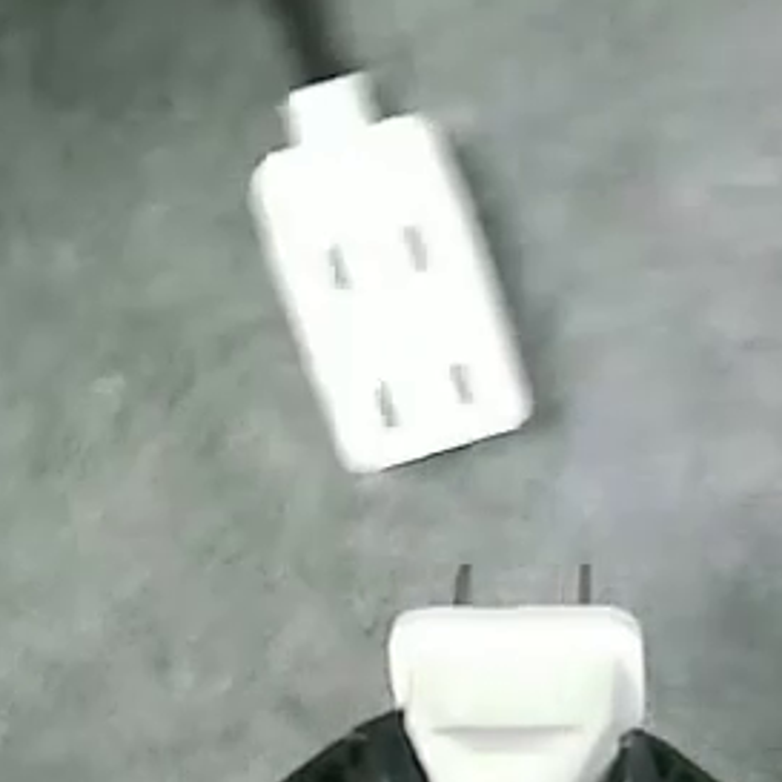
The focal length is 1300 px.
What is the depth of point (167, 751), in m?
0.245
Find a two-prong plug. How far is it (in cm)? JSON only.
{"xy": [517, 683], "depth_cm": 12.7}
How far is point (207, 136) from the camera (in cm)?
20.8
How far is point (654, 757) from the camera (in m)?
0.127
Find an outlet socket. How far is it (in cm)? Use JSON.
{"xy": [393, 327], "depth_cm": 21.4}
